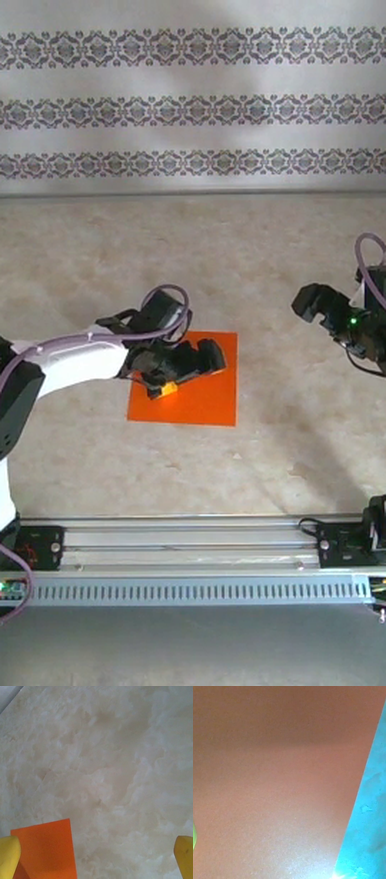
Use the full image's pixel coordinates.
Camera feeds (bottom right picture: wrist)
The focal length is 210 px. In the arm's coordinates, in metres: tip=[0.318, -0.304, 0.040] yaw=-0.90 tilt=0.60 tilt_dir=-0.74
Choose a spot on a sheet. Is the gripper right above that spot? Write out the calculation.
Sheet: pixel (259, 728)
Spot straight below the gripper: (268, 801)
Offset right in the picture ≈ -0.003 m
Offset up in the picture ≈ 0.041 m
Picture right, in the arm's axes = (cos(yaw), sin(yaw)) = (cos(-0.90), sin(-0.90)) = (0.622, -0.783)
Picture up, in the arm's axes = (-sin(yaw), cos(yaw)) = (0.783, 0.622)
Move = offset right × picture right + offset up × picture up = -0.003 × (0.622, -0.783) + 0.041 × (0.783, 0.622) = (0.030, 0.028) m
New position = tip + move = (0.318, -0.304) + (0.030, 0.028) = (0.348, -0.276) m
Length of the move = √(0.030² + 0.028²) = 0.041 m
Lined up (within 0.02 m)? 0.041 ≥ 0.02, so no
